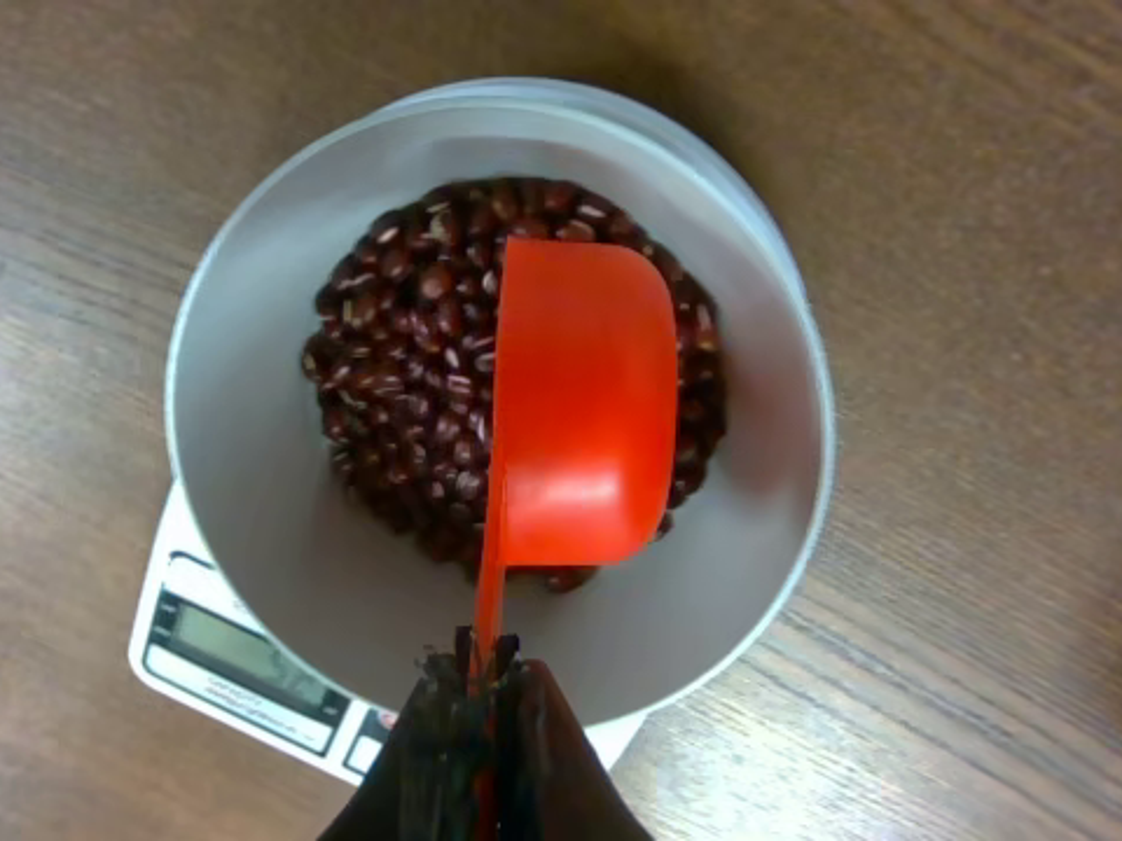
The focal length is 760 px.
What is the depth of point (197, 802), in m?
0.28
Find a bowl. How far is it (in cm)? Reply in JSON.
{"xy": [354, 603], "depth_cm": 17.1}
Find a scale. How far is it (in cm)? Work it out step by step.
Position in the image: (209, 662)
Endpoints: (147, 568), (343, 779)
Size in pixels = √((343 - 147)² + (779 - 568)²) = 288 px
True size ≈ 9.4 cm
Depth = focal length · true size / size in pixels = 760 · 9.4 / 288 = 24.8 cm
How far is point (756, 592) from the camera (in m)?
0.14
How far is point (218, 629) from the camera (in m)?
0.23
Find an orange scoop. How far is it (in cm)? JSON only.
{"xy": [587, 353], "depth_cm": 11.5}
